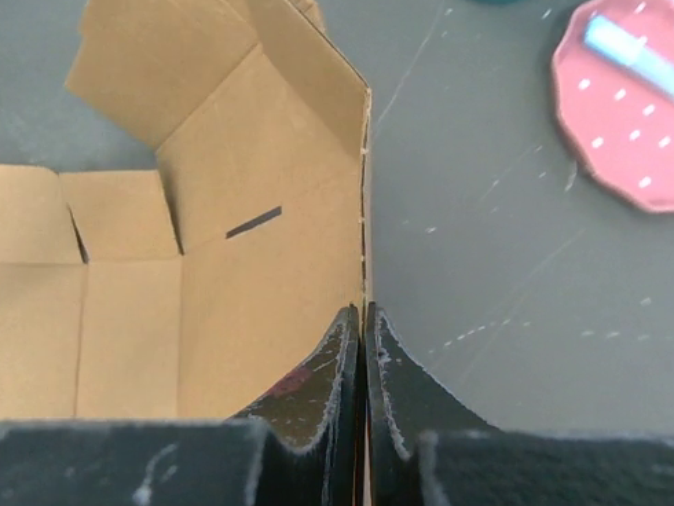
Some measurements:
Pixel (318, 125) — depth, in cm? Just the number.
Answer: 20.4
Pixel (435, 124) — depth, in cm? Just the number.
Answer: 39.8
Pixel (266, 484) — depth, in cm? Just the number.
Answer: 3.2
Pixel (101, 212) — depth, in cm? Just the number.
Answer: 33.4
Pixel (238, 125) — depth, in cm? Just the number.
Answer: 25.8
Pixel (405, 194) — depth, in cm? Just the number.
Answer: 38.4
